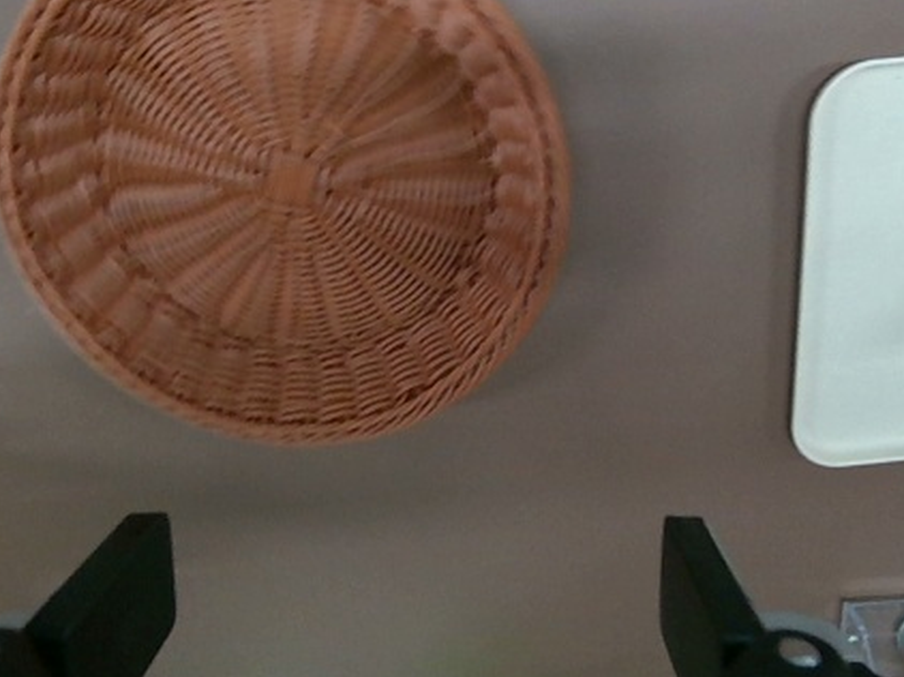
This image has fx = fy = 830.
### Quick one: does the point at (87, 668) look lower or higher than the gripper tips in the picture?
lower

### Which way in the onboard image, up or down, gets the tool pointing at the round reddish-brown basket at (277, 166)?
up

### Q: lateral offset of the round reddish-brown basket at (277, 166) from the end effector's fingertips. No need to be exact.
102mm left

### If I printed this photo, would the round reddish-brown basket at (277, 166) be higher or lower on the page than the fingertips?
higher

